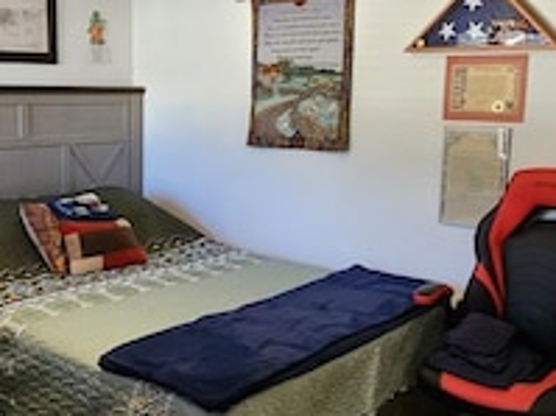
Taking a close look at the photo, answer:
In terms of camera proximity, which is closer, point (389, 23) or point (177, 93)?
point (389, 23)

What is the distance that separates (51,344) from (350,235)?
5.26 ft

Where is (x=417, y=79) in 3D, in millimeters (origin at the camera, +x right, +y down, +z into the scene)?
(616, -576, 3157)

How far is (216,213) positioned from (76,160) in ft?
2.79

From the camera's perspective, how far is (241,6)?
12.1 ft

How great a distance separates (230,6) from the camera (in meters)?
3.72

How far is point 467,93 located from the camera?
3017mm

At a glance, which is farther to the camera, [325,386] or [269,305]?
[269,305]

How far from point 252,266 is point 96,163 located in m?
1.24

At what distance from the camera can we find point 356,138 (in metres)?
3.36

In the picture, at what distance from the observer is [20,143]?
144 inches

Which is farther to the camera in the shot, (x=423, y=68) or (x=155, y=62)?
(x=155, y=62)

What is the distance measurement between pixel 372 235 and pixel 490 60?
3.16 ft

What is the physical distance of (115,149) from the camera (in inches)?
162

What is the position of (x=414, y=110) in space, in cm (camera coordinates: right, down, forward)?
(61, -44, 318)

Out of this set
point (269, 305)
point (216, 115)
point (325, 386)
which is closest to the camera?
point (325, 386)

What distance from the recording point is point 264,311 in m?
2.63

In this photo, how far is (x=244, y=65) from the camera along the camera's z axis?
12.2ft

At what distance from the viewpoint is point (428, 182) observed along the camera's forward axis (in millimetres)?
3160

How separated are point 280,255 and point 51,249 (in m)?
1.19

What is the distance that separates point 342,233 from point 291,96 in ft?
2.42

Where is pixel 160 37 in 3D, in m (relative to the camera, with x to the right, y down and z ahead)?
(-0.70, -1.00, 4.07)

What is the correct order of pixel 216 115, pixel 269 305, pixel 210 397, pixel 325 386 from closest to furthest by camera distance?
pixel 210 397 → pixel 325 386 → pixel 269 305 → pixel 216 115
